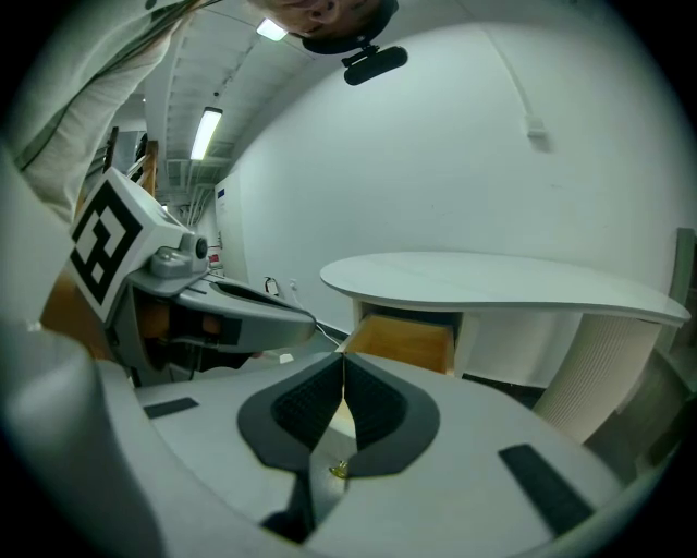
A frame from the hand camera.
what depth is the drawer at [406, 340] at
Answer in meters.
0.411 metres
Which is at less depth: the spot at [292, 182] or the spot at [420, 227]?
the spot at [420, 227]
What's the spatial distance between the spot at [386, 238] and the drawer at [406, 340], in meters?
0.617 metres
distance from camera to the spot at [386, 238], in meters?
0.893 metres
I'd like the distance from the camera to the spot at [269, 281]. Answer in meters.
1.643 metres
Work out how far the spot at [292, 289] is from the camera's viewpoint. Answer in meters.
1.612 metres
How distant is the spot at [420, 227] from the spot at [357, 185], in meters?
0.454 metres
